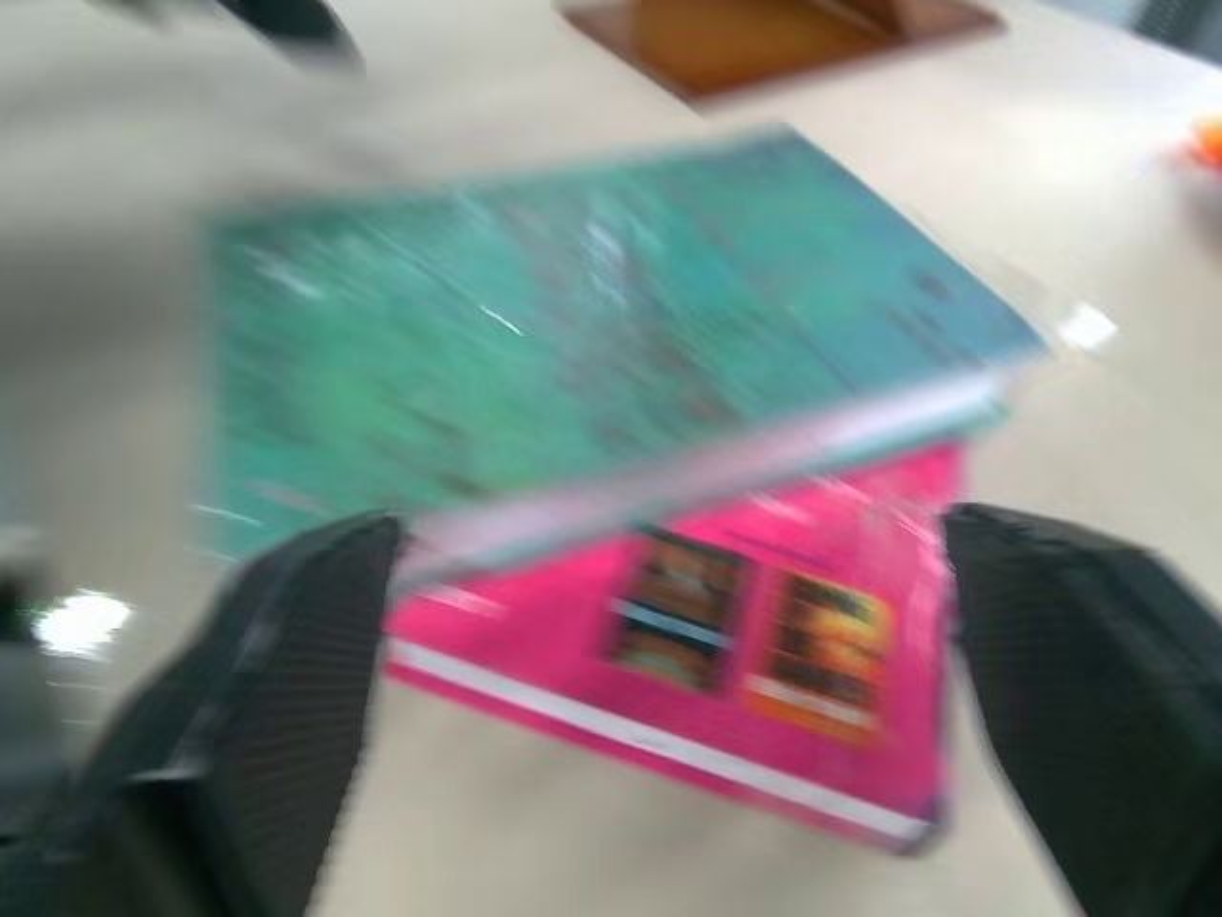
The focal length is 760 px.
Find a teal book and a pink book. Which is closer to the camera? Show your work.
Teal book: at (434, 352), depth ≈ 22.0 cm
Pink book: at (745, 648), depth ≈ 19.8 cm
Comparison: 19.8 < 22.0
Answer: pink book
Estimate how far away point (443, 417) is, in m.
0.20
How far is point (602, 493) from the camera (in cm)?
19.3
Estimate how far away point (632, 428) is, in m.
0.20
